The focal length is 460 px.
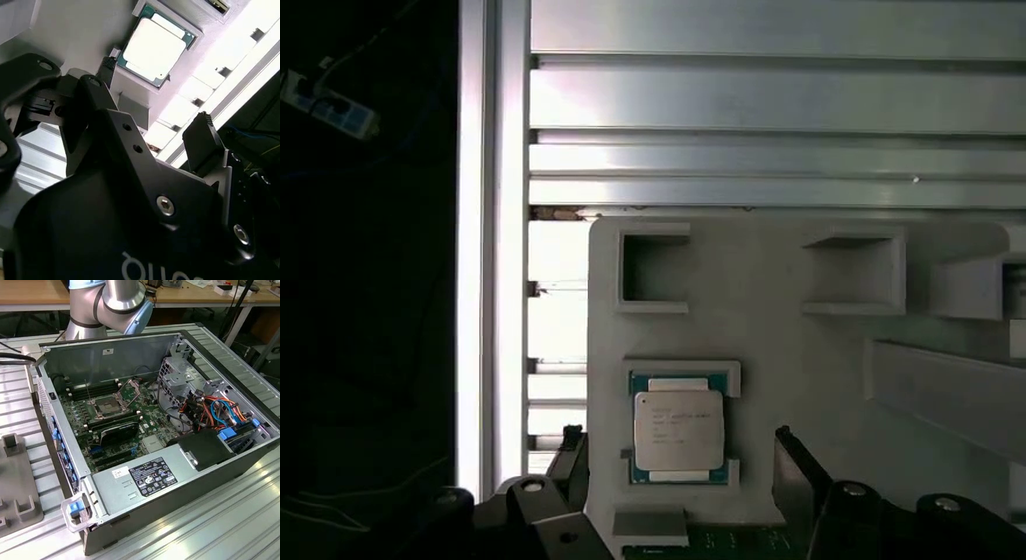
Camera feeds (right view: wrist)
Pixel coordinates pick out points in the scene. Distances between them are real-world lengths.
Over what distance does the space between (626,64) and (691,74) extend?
0.034m

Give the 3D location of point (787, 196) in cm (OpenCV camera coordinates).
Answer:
(7.2, -4.9, 24.3)

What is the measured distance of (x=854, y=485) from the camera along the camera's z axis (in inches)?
4.05

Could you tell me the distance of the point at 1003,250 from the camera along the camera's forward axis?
0.240m

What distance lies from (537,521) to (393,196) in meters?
1.144

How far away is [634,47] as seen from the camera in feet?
0.797

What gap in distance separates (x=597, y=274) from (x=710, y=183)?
76mm

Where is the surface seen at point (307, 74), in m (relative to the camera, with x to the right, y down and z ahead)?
(-0.783, -0.490, 1.043)

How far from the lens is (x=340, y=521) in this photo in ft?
3.517

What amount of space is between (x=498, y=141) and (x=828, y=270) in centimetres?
18.4

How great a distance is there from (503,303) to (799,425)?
0.166 m

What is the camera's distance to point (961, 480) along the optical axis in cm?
23.7

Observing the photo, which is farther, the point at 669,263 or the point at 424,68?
the point at 424,68

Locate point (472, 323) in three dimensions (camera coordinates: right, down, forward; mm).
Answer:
(-93, 18, 240)

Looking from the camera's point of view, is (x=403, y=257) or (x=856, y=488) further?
(x=403, y=257)

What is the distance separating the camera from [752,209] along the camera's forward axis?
24.3 cm

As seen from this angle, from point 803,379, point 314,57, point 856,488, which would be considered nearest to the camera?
point 856,488

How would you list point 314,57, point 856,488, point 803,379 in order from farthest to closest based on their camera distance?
point 314,57
point 803,379
point 856,488

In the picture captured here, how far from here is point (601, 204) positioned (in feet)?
0.797

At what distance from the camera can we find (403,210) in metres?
1.049

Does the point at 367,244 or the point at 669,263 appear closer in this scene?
the point at 669,263

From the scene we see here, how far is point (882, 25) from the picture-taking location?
24.3 cm

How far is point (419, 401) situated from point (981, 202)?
3.690ft
